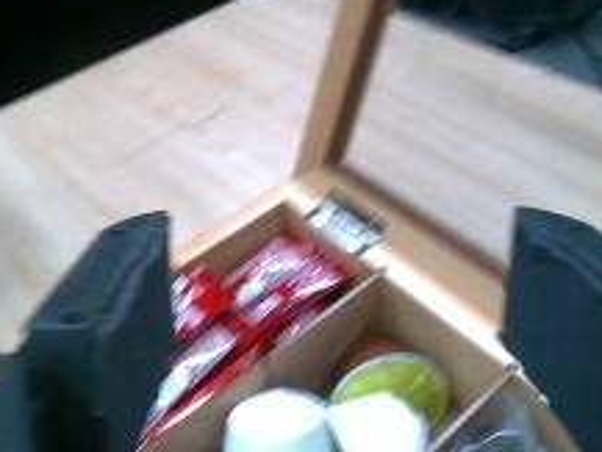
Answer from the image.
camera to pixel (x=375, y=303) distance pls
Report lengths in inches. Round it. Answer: Pixel (x=375, y=303) lies at roughly 11 in from the camera.
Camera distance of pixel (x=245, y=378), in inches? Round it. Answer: Looking through the camera, pixel (x=245, y=378) is about 10 in away.
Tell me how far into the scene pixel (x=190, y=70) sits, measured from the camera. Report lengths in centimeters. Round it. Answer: In this image, the depth of pixel (x=190, y=70) is roughly 55 cm.
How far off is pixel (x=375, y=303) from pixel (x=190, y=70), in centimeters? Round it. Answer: As the crow flies, pixel (x=190, y=70) to pixel (x=375, y=303) is 35 cm.
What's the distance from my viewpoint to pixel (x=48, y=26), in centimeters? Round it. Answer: Pixel (x=48, y=26) lies at roughly 113 cm from the camera.
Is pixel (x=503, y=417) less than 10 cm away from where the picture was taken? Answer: no
